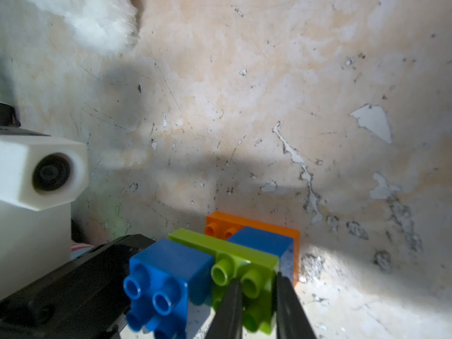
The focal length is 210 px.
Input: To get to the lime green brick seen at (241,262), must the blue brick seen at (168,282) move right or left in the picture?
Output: right
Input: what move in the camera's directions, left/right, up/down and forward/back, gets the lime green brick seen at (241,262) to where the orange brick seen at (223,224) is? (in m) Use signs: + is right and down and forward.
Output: -0.013, -0.007, 0.036
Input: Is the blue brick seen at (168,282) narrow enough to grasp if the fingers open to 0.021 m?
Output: No
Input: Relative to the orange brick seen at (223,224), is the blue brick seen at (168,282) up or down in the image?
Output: down
